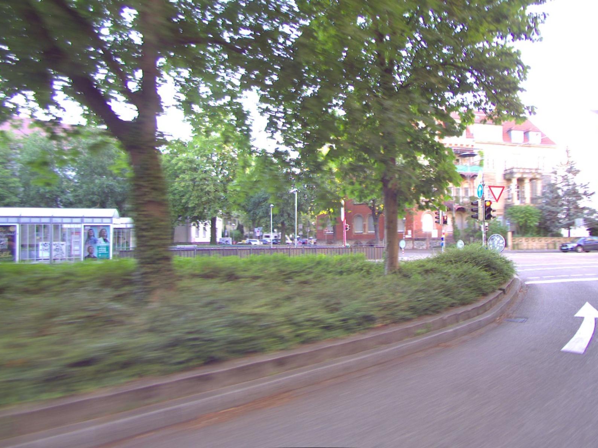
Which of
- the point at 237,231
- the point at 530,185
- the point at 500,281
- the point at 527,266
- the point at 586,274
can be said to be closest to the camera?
the point at 500,281

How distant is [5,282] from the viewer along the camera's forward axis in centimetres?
618

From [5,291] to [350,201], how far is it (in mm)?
48168

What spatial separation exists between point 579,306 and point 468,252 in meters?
3.05

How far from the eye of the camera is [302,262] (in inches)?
381

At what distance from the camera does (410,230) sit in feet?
150

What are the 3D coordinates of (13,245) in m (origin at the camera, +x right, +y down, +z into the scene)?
(-13.11, 0.98, 17.60)

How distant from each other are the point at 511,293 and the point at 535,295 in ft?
1.88

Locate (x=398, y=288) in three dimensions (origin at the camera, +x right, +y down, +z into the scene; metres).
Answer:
(1.96, 1.21, 7.12)

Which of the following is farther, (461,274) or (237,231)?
(237,231)

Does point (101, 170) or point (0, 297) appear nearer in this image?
point (0, 297)

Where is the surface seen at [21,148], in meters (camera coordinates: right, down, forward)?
(-32.86, -8.61, 45.38)

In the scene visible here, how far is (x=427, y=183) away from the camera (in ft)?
29.6

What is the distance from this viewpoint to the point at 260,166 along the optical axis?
8338 millimetres

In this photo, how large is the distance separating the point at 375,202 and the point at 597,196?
36.4 metres

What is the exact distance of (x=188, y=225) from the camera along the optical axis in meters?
58.5

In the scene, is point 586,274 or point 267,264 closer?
point 267,264

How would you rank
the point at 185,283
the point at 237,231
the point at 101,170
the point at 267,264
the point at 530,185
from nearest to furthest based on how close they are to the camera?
the point at 185,283 → the point at 267,264 → the point at 101,170 → the point at 530,185 → the point at 237,231

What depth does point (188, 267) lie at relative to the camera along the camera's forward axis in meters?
8.54

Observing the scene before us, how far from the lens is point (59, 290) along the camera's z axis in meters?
6.11

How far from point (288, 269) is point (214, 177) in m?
31.2

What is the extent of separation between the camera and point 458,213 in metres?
47.4

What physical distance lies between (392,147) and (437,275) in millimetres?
3282
